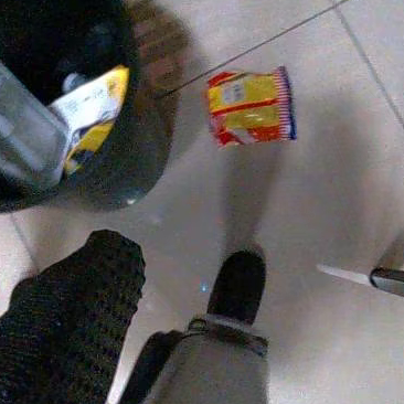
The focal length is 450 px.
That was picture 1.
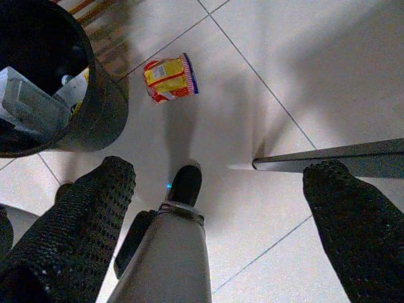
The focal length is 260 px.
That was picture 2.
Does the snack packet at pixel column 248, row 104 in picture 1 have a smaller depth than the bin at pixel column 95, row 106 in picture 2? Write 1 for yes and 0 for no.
0
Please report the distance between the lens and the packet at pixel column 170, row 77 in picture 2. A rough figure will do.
59 cm
